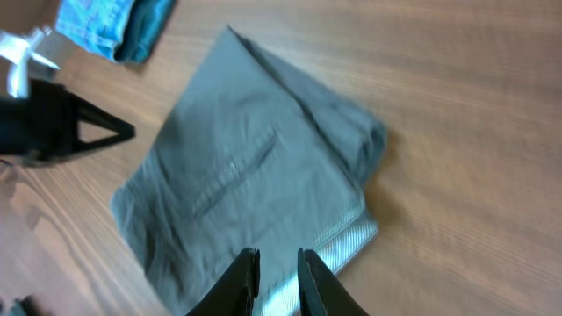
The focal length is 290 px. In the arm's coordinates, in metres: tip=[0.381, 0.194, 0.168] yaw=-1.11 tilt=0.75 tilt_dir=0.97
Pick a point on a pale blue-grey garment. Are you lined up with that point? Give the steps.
Pale blue-grey garment: pixel (248, 179)
Spot straight below the gripper: (360, 235)
Error right in the picture ≈ -0.116 m
Error up in the picture ≈ 0.055 m
Picture right, in the arm's axes = (cos(yaw), sin(yaw)) = (cos(-1.11), sin(-1.11)) = (0.445, -0.896)
Picture up, in the arm's axes = (-sin(yaw), cos(yaw)) = (0.896, 0.445)
Move = error right * picture right + error up * picture up = -0.116 * (0.445, -0.896) + 0.055 * (0.896, 0.445) = (-0.002, 0.128) m
New position = tip + move = (0.381, 0.194) + (-0.002, 0.128) = (0.379, 0.322) m
Length of the move = sqrt((-0.002)^2 + 0.128^2) = 0.128 m
Lined up (within 0.02 m)? 0.128 >= 0.02, so no
